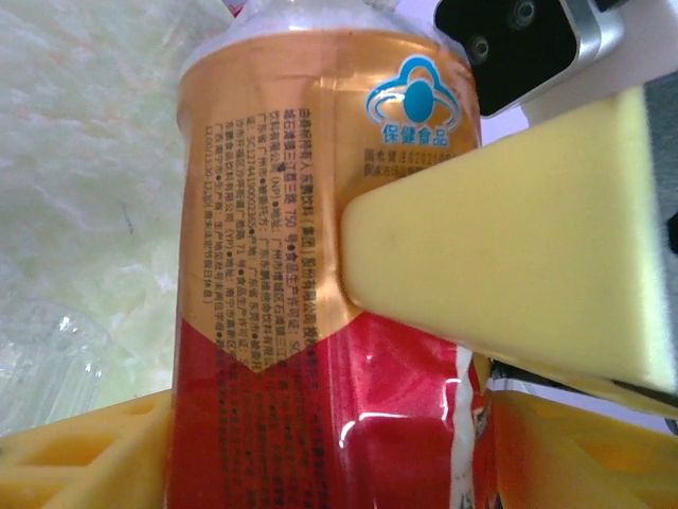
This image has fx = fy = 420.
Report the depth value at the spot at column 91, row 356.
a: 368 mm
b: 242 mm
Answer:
b
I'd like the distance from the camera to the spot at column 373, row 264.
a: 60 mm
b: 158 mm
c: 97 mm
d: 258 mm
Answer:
a
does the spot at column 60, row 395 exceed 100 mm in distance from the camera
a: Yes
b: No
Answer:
a
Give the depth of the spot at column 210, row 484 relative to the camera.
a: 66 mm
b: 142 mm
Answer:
a
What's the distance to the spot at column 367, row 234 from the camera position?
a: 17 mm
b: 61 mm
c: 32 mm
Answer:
b
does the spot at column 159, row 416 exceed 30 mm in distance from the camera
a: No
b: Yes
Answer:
b
